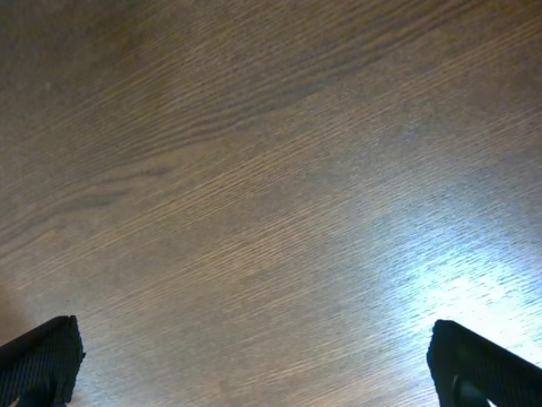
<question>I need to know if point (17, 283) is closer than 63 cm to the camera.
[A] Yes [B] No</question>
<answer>[A] Yes</answer>
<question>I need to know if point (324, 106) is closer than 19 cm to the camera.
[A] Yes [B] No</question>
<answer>[B] No</answer>
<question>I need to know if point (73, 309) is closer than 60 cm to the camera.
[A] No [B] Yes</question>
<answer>[B] Yes</answer>
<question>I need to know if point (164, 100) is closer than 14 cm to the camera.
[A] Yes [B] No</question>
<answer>[B] No</answer>
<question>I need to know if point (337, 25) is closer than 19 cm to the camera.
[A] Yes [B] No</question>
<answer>[B] No</answer>
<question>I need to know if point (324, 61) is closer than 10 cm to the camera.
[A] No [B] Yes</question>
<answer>[A] No</answer>
